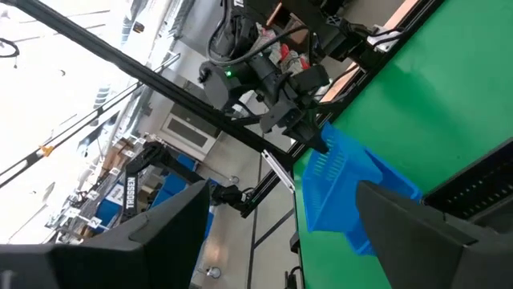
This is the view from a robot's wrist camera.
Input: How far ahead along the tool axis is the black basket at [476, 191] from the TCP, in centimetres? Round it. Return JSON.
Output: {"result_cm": 14}
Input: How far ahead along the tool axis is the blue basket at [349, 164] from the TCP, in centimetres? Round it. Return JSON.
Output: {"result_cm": 23}
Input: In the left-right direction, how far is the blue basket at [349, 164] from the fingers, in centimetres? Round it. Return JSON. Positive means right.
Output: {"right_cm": 11}
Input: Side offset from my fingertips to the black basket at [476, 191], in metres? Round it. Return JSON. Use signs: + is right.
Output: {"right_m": 0.22}
